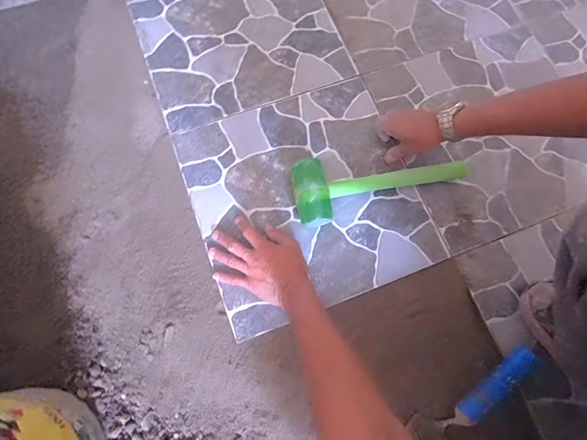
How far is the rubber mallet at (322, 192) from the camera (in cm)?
56.3
